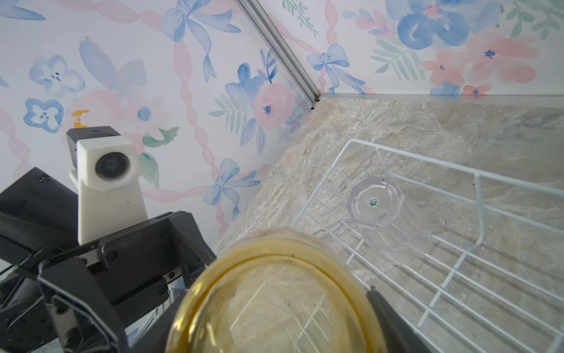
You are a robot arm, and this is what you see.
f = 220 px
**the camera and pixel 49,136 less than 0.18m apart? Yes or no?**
No.

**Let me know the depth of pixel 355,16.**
Around 422mm.

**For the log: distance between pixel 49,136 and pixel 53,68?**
Around 121mm.

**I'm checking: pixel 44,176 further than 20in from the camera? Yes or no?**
No.

